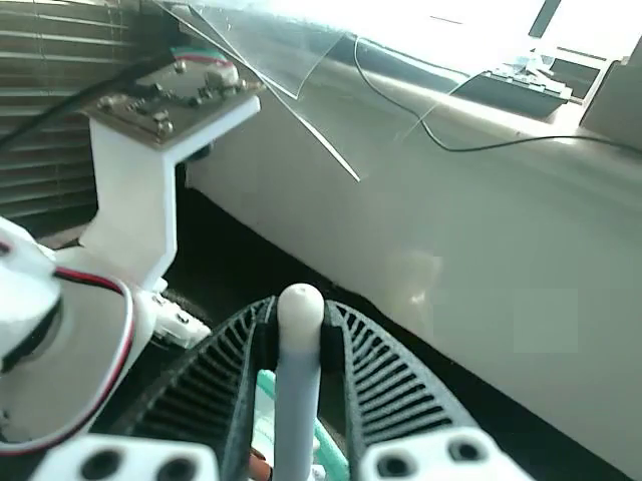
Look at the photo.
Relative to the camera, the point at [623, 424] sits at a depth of 42.2 centimeters.
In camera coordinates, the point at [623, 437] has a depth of 42.5 centimeters.
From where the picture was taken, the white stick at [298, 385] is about 13.2 centimeters away.
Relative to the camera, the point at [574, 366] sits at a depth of 43.8 centimeters.
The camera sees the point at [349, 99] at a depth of 45.5 centimeters.
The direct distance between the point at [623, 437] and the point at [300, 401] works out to 42.9 centimeters.
